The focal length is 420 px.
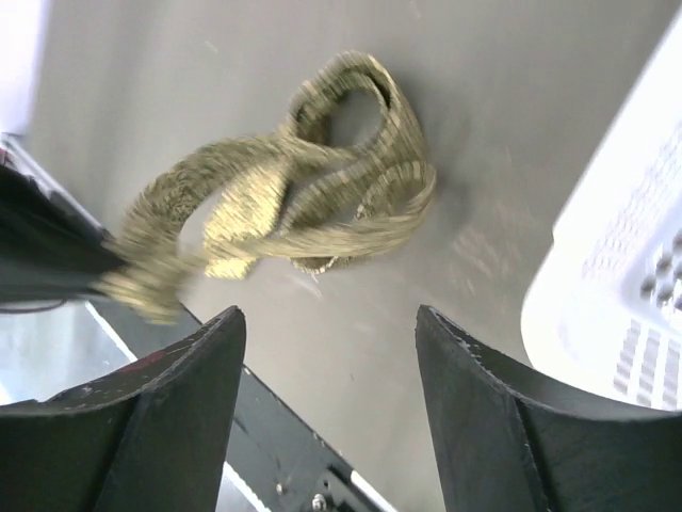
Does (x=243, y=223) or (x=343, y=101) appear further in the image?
(x=243, y=223)

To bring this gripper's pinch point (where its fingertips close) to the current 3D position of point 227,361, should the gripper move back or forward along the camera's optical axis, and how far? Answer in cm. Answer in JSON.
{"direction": "back", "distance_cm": 2.6}

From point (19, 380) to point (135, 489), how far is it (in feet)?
3.025

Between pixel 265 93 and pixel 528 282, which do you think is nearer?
pixel 528 282

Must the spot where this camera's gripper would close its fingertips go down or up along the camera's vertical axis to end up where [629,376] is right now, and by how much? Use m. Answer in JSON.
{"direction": "down", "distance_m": 0.036}

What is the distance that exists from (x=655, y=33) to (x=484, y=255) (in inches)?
6.61

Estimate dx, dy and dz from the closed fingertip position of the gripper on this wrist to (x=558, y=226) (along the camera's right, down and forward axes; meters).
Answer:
(0.102, -0.035, 0.039)

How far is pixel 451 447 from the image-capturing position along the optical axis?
10.5 cm

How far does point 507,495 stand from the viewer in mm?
73

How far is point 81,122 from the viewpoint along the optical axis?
2.005 feet

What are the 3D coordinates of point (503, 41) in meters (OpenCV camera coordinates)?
(0.116, -0.155, 0.294)

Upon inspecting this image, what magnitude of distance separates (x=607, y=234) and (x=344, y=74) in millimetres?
223

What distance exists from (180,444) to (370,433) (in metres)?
0.316

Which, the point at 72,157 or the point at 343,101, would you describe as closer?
the point at 343,101

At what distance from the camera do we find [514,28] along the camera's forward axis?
0.290 m

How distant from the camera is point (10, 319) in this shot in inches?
30.72

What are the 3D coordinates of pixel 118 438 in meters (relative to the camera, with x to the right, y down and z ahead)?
(-0.034, 0.027, 0.062)

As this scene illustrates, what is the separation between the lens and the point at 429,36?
1.059ft

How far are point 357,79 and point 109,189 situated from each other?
422 mm

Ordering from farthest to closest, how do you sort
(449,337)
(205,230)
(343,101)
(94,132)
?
(94,132) → (205,230) → (343,101) → (449,337)

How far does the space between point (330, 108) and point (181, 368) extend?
313 millimetres

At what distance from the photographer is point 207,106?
462 millimetres

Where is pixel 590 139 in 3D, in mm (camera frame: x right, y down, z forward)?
(163, -78, 269)

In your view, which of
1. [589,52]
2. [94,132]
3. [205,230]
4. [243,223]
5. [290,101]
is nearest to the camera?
[589,52]

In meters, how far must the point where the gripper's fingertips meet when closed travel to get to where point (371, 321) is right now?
0.222

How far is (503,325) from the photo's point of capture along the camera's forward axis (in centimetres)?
30.6

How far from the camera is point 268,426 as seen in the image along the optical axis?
43.7 centimetres
